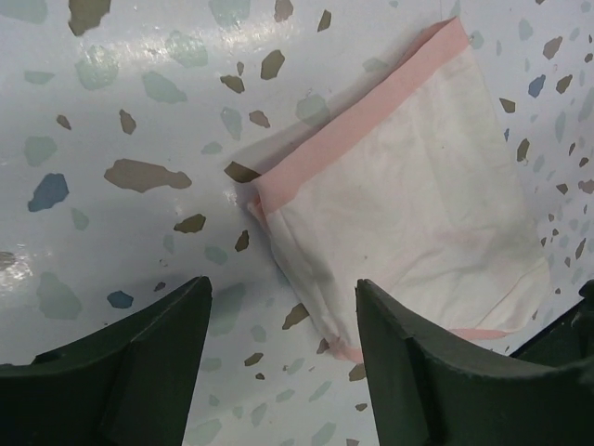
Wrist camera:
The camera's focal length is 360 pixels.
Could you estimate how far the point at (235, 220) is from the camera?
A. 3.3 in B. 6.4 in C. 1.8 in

B

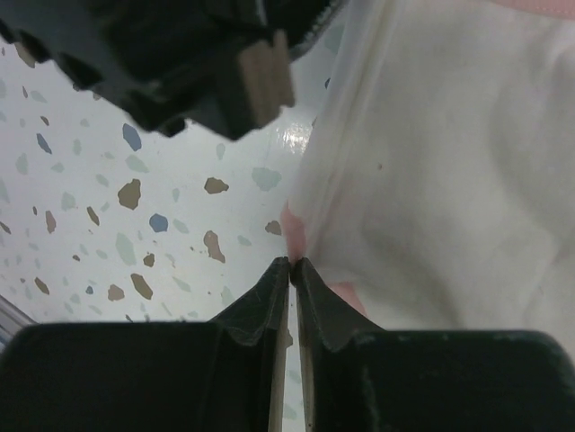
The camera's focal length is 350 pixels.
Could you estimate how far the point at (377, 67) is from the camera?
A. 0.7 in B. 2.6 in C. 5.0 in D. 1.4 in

C

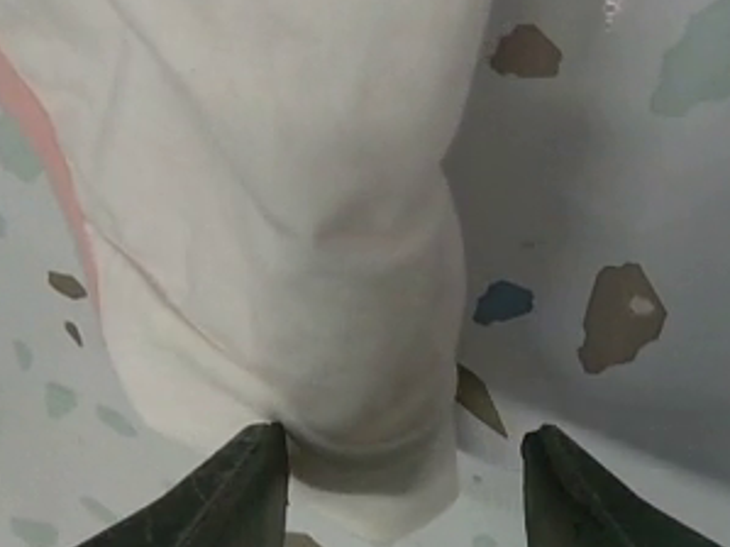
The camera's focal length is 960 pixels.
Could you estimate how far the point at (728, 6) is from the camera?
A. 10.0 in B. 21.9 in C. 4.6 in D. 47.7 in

C

